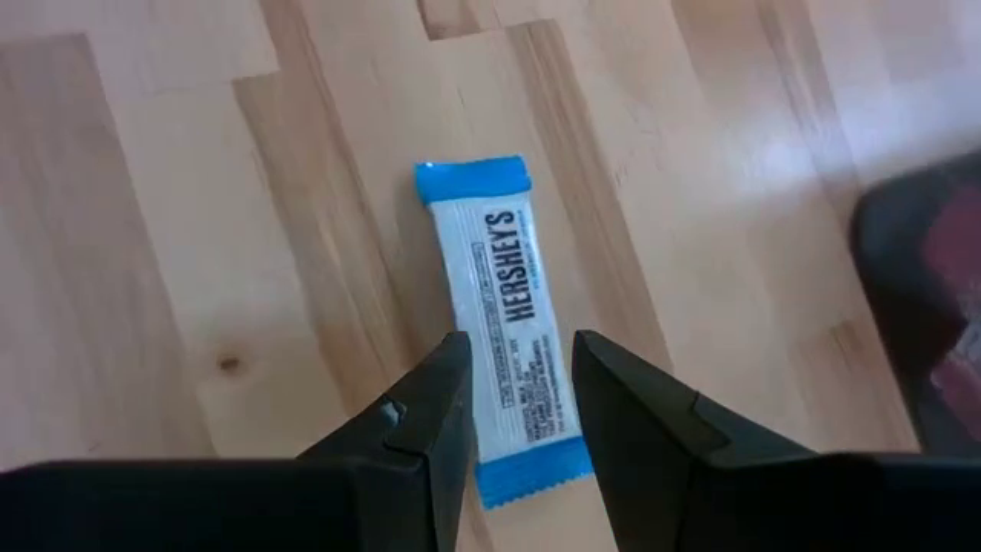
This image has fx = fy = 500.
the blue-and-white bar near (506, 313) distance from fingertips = 3 cm
